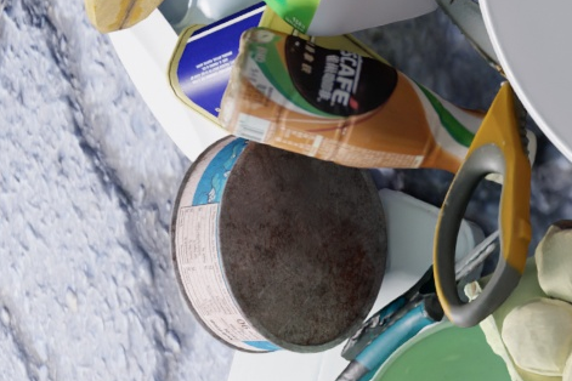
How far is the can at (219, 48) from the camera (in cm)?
67.8
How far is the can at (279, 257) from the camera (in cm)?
63.8
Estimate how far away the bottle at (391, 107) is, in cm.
59.3
